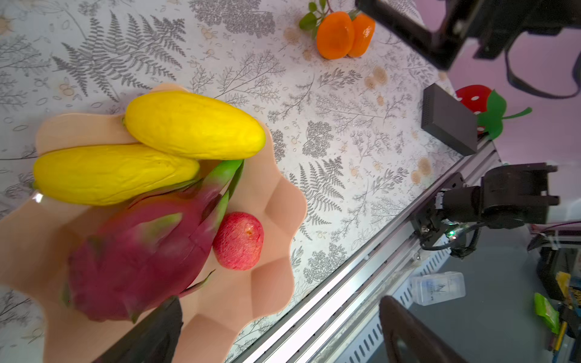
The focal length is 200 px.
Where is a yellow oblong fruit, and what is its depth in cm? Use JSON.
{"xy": [101, 174], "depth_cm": 16.5}
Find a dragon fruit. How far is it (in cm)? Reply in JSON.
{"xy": [138, 263], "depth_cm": 14.7}
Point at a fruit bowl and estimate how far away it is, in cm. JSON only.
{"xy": [47, 227], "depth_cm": 16.5}
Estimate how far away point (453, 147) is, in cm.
47.0
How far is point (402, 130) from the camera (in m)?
0.417
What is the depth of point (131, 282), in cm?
14.5
